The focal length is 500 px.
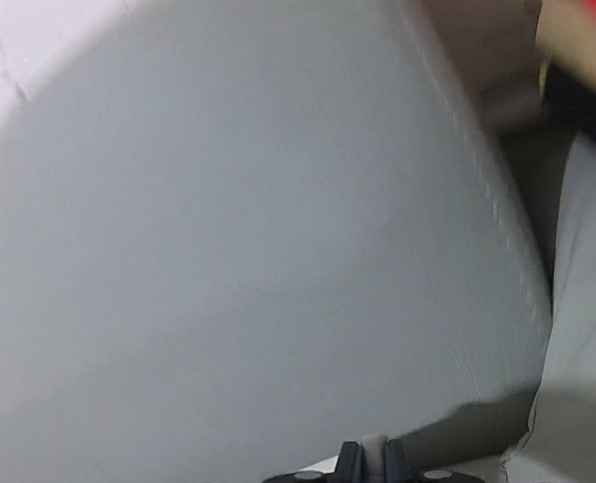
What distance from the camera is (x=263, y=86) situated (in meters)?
0.197

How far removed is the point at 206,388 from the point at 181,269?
6.2cm

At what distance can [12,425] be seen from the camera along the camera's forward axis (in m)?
0.302

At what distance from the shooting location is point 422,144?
0.186 meters

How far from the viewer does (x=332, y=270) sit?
0.677 feet

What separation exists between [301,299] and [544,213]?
4.37 inches

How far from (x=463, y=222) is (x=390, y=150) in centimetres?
4.1

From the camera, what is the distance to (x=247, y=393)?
23.2cm

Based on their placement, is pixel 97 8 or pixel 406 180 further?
pixel 97 8

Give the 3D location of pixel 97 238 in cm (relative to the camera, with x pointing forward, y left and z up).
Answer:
(23.5, 10.1, 0.5)

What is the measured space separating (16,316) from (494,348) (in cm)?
26.9

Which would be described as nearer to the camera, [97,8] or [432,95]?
[432,95]

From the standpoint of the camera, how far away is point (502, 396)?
18.1cm

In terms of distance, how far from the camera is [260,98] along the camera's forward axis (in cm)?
19.8

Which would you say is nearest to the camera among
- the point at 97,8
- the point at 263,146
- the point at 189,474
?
the point at 263,146

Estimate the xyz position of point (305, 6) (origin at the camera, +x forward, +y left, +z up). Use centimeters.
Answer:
(18.5, 0.0, 9.6)

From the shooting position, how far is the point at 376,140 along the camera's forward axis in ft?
0.623

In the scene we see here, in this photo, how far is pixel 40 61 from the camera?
13.27 inches

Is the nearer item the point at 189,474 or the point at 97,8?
the point at 189,474

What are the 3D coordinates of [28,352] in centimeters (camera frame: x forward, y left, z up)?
(27.3, 17.3, -6.0)

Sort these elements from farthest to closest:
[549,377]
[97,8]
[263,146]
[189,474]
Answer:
[97,8] > [189,474] > [263,146] > [549,377]

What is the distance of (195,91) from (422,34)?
0.311 feet

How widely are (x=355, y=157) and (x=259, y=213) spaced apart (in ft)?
0.153
